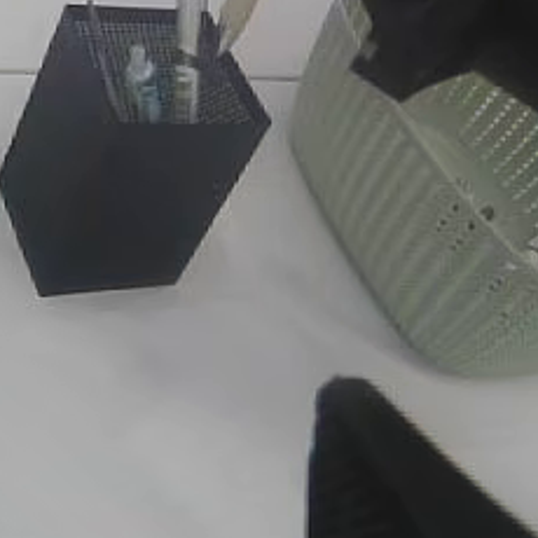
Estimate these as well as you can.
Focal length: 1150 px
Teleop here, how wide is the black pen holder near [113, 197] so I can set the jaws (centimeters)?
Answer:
9.7cm or so.
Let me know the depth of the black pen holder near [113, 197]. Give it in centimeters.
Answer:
I'd estimate 46.4cm.
